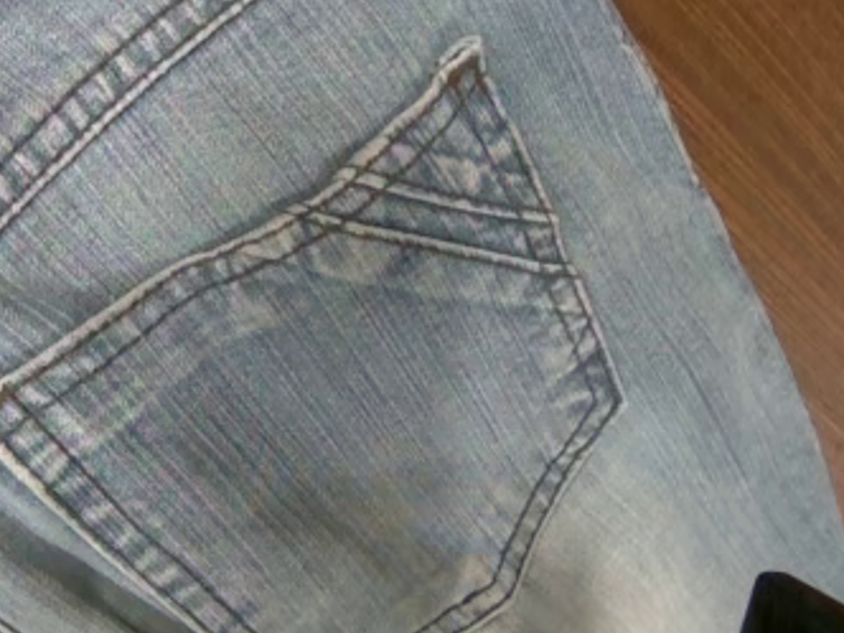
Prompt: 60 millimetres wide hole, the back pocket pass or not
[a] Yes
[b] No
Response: [b]

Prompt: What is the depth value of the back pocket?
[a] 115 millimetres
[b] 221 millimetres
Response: [b]

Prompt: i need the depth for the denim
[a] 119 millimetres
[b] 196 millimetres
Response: [b]

